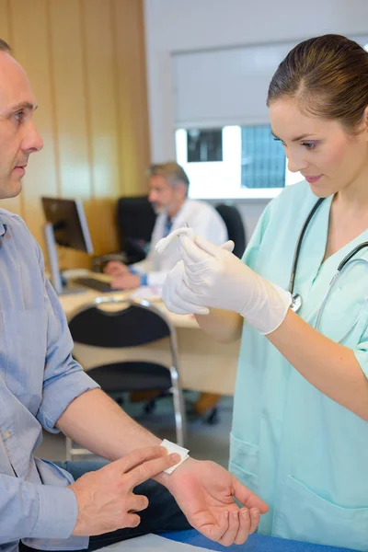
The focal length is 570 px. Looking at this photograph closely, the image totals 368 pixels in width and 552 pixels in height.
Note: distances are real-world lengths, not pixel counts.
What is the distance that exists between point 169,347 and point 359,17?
2.90 m

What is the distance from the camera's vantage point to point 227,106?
4.60 m

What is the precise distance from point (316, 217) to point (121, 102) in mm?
3650

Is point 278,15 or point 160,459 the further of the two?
point 278,15

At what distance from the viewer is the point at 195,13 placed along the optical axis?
14.9 feet

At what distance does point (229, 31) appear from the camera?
14.6 feet

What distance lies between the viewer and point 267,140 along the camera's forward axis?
4.65 meters

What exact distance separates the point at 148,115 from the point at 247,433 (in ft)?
13.4

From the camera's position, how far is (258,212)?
4727 mm

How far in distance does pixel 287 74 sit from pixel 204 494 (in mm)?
825

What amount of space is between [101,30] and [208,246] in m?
3.71

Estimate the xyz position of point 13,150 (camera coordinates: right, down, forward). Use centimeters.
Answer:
(-32, -24, 107)

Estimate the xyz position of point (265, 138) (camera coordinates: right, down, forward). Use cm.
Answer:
(66, -112, 465)

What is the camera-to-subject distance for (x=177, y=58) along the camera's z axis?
471cm

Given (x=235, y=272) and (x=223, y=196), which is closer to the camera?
(x=235, y=272)

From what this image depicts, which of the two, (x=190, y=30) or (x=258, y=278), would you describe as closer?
(x=258, y=278)

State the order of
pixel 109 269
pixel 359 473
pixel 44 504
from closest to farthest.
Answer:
pixel 44 504 → pixel 359 473 → pixel 109 269

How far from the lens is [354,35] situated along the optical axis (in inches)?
165

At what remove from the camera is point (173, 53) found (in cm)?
471

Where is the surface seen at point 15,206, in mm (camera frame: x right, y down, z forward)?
(-1019, -419, 3441)

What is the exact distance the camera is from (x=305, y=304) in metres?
1.17

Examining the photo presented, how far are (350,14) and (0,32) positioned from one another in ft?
8.11

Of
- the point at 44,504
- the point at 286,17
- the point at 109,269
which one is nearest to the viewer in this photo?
the point at 44,504
